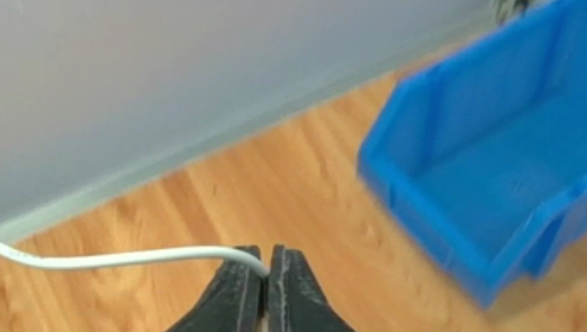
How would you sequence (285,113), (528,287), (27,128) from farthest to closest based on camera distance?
1. (285,113)
2. (27,128)
3. (528,287)

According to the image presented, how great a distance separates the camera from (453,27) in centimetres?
80.1

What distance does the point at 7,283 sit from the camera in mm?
580

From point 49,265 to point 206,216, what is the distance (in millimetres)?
134

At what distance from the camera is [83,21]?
22.44 inches

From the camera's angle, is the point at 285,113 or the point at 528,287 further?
the point at 285,113

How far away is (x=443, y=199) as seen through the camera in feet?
2.02

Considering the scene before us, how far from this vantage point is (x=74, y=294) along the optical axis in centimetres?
57.4

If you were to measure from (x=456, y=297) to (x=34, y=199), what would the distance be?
1.288 feet

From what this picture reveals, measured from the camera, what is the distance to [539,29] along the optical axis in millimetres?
604

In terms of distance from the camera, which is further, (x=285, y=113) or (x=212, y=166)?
(x=285, y=113)

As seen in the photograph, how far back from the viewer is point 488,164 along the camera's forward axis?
0.64 m

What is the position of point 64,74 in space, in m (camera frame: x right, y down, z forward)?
(-0.190, -0.075, 0.595)

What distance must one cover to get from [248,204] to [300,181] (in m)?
0.05

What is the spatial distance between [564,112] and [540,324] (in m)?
0.22

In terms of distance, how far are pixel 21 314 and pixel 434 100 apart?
0.37 m

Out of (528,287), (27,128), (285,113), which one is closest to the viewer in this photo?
(528,287)

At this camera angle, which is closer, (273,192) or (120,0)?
(120,0)

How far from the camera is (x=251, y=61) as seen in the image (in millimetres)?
693

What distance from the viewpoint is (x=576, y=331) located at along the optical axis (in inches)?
21.31

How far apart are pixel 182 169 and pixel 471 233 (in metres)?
0.26

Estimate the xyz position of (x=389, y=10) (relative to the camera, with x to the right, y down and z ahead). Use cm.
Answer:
(9.7, -15.7, 74.5)

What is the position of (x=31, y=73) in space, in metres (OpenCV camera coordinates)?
(-0.213, -0.075, 0.579)
